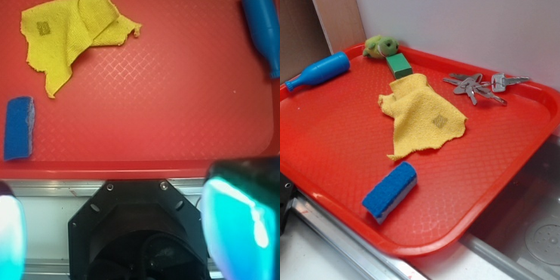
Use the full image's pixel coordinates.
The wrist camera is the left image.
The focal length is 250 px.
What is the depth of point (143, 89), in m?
0.31
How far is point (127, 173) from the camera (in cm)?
28.3
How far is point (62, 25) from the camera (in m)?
0.31
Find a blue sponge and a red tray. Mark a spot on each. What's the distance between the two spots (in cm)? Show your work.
Blue sponge: at (19, 128), depth ≈ 29.4 cm
Red tray: at (188, 114), depth ≈ 31.1 cm
Difference in the image plane ≈ 20.5 cm
Depth difference = 31.1 − 29.4 = 1.7 cm
Straight-line distance = √(difference in the image plane² + depth difference²) = √(20.5² + 1.7²) = 20.6 cm
